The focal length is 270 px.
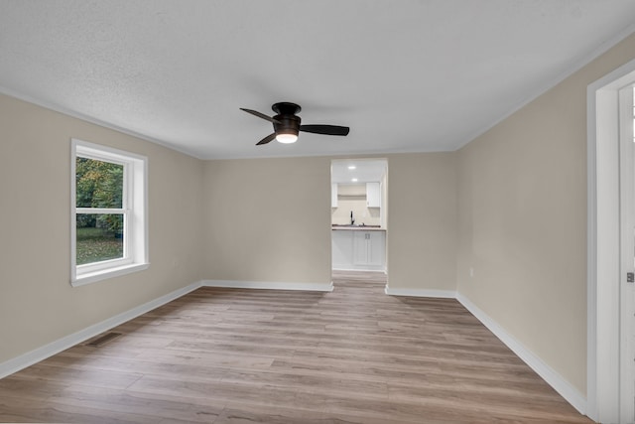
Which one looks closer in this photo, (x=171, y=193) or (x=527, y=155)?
(x=527, y=155)

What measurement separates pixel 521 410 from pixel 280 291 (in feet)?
11.6

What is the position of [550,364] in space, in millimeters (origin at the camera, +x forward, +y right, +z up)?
(2178, 1857, -1219)

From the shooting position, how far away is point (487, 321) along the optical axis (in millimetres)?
3262

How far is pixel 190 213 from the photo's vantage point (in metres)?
4.78

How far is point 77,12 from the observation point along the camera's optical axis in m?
1.37

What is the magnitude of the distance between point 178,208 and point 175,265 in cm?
93

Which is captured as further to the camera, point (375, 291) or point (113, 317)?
point (375, 291)

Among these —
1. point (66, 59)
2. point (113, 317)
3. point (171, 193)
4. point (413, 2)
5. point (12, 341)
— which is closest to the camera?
point (413, 2)

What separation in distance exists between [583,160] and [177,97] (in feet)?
10.4

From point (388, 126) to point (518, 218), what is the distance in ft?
5.45

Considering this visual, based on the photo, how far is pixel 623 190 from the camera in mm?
1698

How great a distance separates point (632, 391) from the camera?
1.70 m

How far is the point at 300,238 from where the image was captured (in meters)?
4.86

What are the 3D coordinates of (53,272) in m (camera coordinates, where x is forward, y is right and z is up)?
(2.64, -2.56, -0.59)

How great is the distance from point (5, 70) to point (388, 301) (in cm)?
470

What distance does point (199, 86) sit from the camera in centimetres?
222

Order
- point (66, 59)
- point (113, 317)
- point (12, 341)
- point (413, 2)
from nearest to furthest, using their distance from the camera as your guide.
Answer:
1. point (413, 2)
2. point (66, 59)
3. point (12, 341)
4. point (113, 317)

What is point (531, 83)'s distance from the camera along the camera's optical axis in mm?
2162

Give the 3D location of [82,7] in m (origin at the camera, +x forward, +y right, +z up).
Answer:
(1.34, -1.15, 1.00)

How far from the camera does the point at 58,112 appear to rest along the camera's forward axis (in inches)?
105

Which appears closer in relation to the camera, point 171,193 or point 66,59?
point 66,59

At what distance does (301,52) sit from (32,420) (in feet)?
9.62
